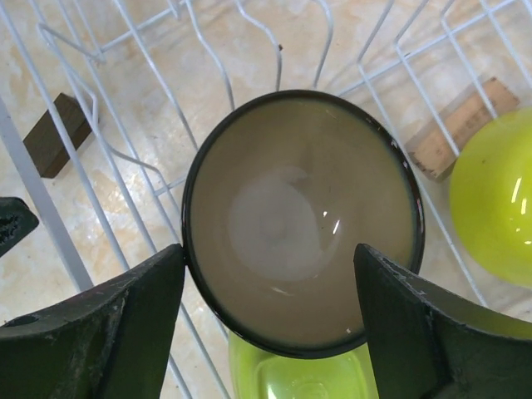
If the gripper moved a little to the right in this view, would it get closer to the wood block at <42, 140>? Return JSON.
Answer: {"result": "no"}
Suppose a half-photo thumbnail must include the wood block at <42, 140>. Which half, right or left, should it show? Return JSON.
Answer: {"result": "left"}
